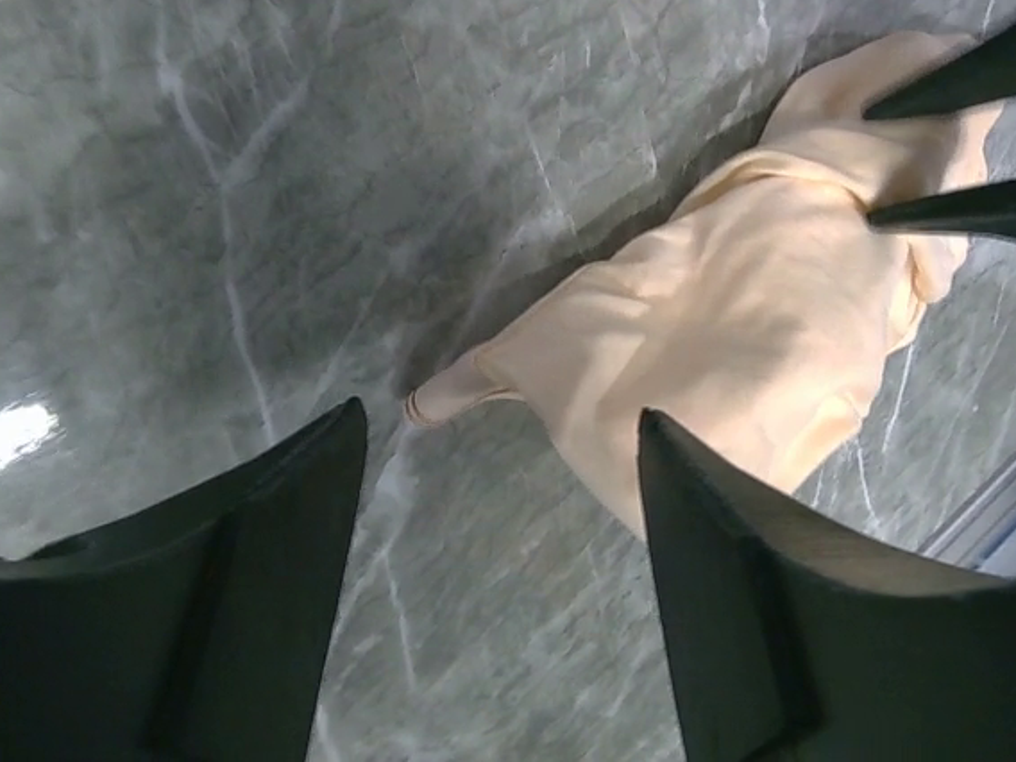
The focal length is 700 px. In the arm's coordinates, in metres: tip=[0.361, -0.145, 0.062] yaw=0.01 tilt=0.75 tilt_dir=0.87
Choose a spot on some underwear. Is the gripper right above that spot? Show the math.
Underwear: at (746, 315)
Where the gripper would land: (413, 350)
Gap right in the image ≈ 0.072 m
Gap up in the image ≈ 0.012 m
Image right, in the arm's axes = (cos(yaw), sin(yaw)) = (cos(0.01), sin(0.01)) = (1.000, 0.010)
Image up, in the arm's axes = (-sin(yaw), cos(yaw)) = (-0.010, 1.000)
Move = gap right * image right + gap up * image up = 0.072 * (1.000, 0.010) + 0.012 * (-0.010, 1.000) = (0.072, 0.013) m
New position = tip + move = (0.361, -0.145) + (0.072, 0.013) = (0.433, -0.132) m
Length of the move = sqrt(0.072^2 + 0.013^2) = 0.073 m
Lined up (within 0.02 m)? 0.073 >= 0.02, so no
